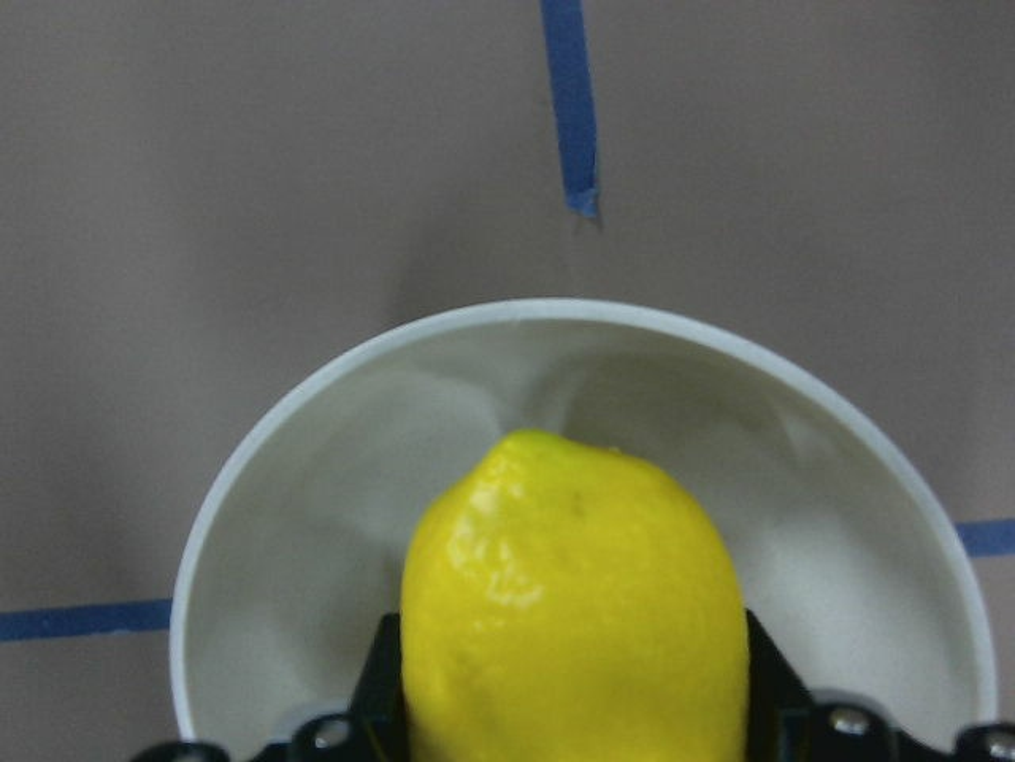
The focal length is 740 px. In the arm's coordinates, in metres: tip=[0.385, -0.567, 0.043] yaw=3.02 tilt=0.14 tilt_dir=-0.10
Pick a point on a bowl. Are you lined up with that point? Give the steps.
Bowl: at (854, 572)
Spot straight below the gripper: (577, 567)
Offset right in the image ≈ 0.063 m
Offset up in the image ≈ 0.015 m
Image right, in the arm's axes = (cos(yaw), sin(yaw)) = (cos(3.02), sin(3.02)) = (-0.993, 0.121)
Image up, in the arm's axes = (-sin(yaw), cos(yaw)) = (-0.121, -0.993)
Move = offset right × image right + offset up × image up = 0.063 × (-0.993, 0.121) + 0.015 × (-0.121, -0.993) = (-0.064, -0.007) m
Goal = tip + move = (0.385, -0.567) + (-0.064, -0.007) = (0.321, -0.574) m
Distance to move = √((-0.064)² + (-0.007)²) = 0.064 m
Lined up (within 0.02 m)? 0.064 ≥ 0.02, so no
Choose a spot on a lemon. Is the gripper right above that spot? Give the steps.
Lemon: at (576, 626)
Spot straight below the gripper: (577, 567)
Offset right in the image ≈ 0.005 m
Offset up in the image ≈ 0.025 m (measured in the arm's xy plane; from this camera angle, the point appears below the landing spot)
Image right, in the arm's axes = (cos(yaw), sin(yaw)) = (cos(3.02), sin(3.02)) = (-0.993, 0.121)
Image up, in the arm's axes = (-sin(yaw), cos(yaw)) = (-0.121, -0.993)
Move = offset right × image right + offset up × image up = 0.005 × (-0.993, 0.121) + 0.025 × (-0.121, -0.993) = (-0.008, -0.024) m
Goal = tip + move = (0.385, -0.567) + (-0.008, -0.024) = (0.377, -0.591) m
Distance to move = √((-0.008)² + (-0.024)²) = 0.025 m
Lined up (within 0.02 m)? 0.025 ≥ 0.02, so no
